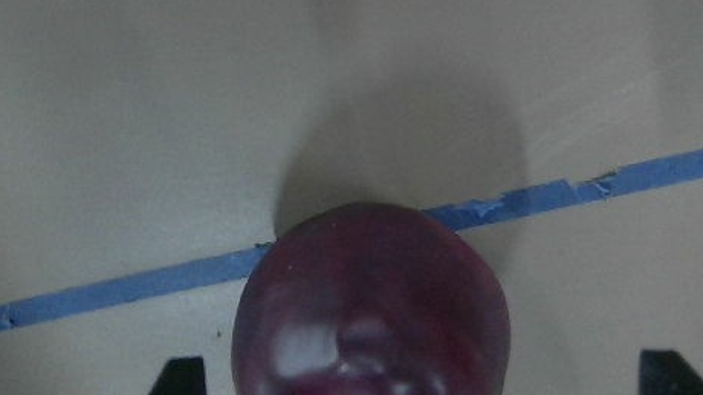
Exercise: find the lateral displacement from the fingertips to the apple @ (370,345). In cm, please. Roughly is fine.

1 cm left to line up with the apple @ (370,345).

